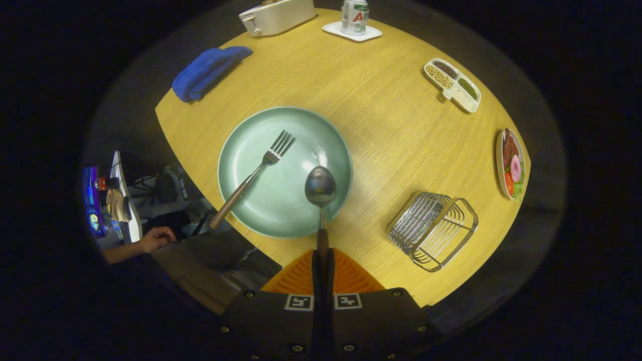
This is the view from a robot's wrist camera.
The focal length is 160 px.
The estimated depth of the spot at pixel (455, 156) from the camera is 23.5 centimetres.
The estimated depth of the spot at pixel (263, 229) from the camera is 23.9 centimetres.
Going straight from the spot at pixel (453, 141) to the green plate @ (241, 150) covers 38.4 centimetres.
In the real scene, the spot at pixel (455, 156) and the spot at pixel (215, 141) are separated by 45.6 centimetres, point to point.
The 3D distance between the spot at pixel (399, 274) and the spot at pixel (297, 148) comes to 32.6 centimetres.
